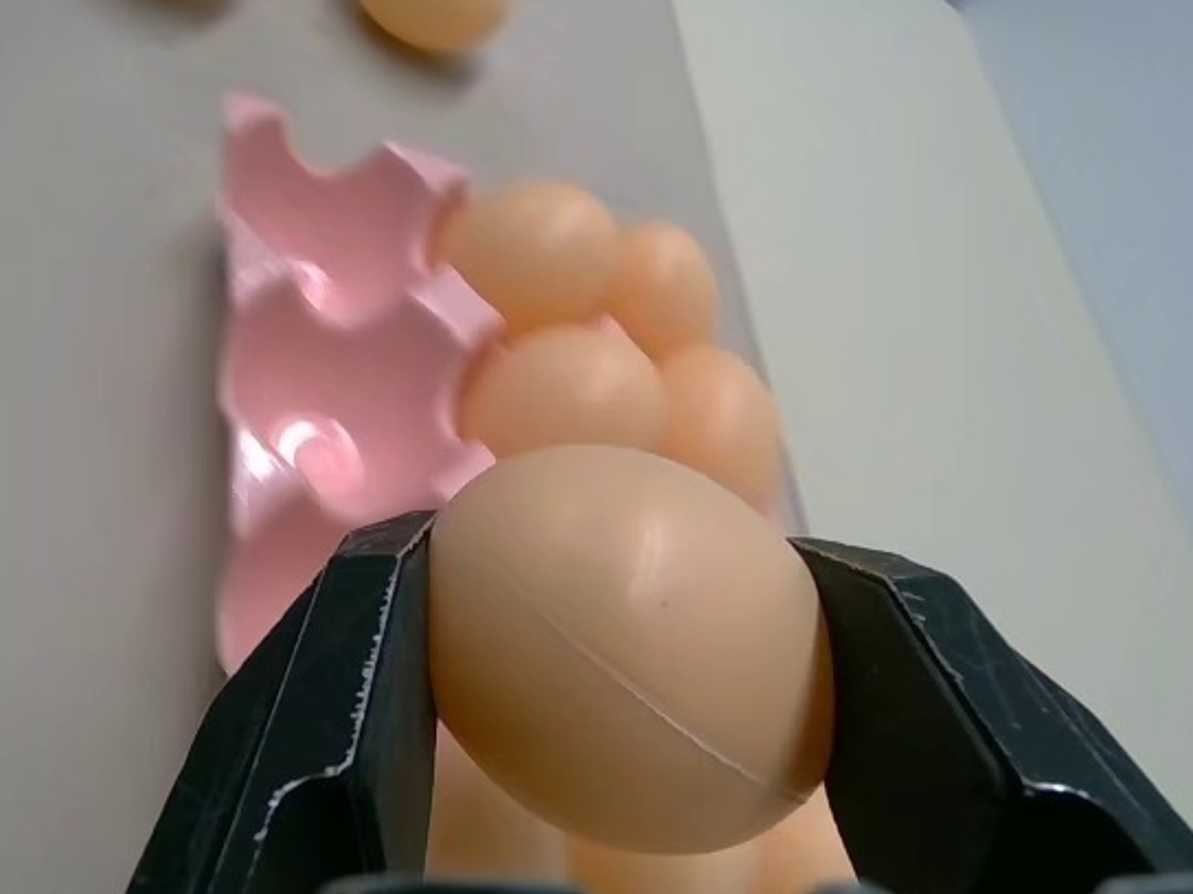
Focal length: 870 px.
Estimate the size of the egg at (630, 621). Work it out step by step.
Real span ~ 4.0 cm
Edge pixels: (630, 450), (630, 849)
Span in pixels = 849 - 450 = 399 px
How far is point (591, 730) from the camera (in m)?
0.08
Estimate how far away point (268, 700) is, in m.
0.07
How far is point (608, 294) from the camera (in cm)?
22.1
